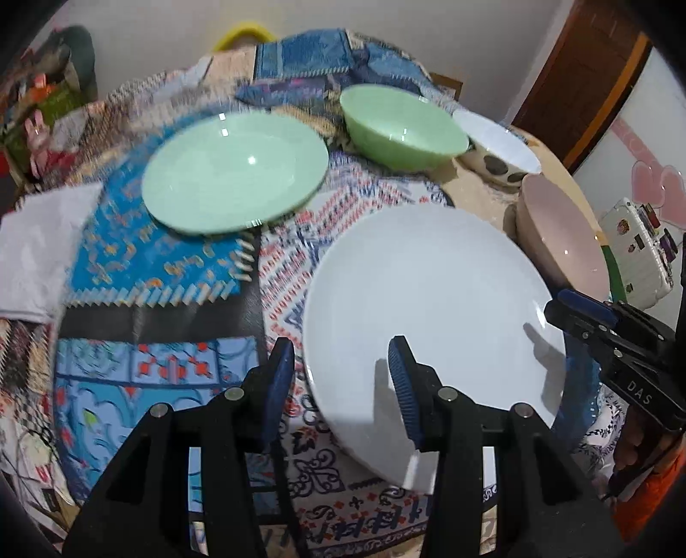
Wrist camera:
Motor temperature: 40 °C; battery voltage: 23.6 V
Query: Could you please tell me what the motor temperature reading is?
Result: 40 °C
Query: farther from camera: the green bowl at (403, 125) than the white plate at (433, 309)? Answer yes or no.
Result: yes
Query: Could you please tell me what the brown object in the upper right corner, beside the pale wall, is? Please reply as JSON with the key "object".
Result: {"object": "door"}
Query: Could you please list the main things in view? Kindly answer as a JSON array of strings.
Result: ["plates", "bowls", "patterned cloth", "table", "gripper", "door", "wall"]
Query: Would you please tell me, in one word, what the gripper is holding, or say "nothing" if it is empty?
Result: Nothing
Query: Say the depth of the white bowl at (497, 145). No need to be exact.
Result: approx. 0.32m
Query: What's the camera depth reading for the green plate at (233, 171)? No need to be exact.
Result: approx. 0.22m
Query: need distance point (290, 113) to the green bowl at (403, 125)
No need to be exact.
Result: approx. 0.14m
